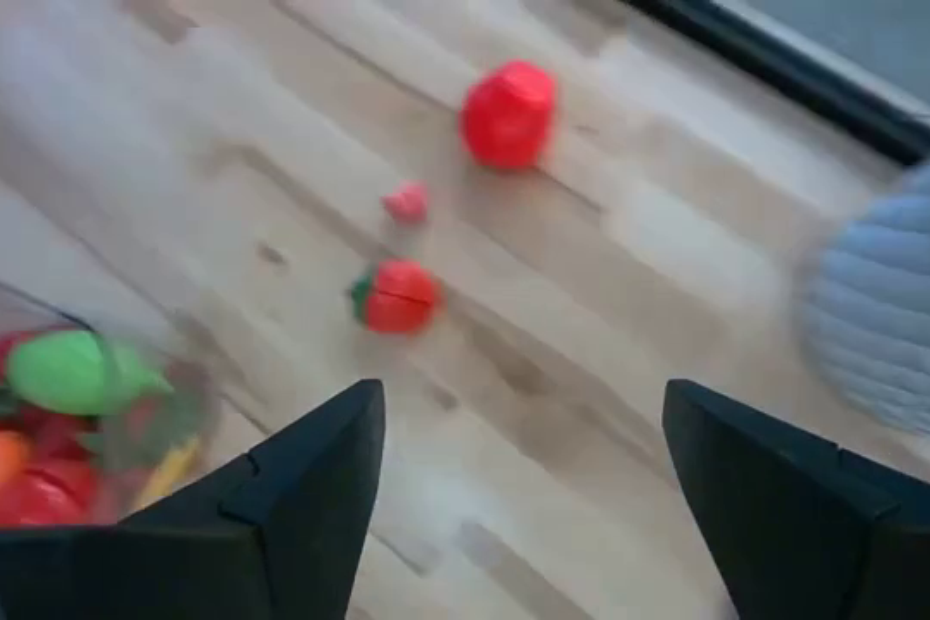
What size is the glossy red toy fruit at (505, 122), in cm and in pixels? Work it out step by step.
Physical size ≈ 5.8 cm
Edges: (497, 165), (518, 61)
Size in pixels = √((518 − 497)² + (165 − 61)²) = 106 px
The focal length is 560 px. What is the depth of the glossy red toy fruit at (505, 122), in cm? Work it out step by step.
Distance from the camera = focal length × physical size / size in pixels = 560 × 5.8 / 106 = 30.6 cm
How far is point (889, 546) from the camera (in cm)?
5.7
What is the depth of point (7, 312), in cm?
36.2
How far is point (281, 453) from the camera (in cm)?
7.3
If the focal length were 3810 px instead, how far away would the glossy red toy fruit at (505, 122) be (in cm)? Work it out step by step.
Distance from the camera = focal length × physical size / size in pixels = 3810 × 5.8 / 106 = 208.5 cm
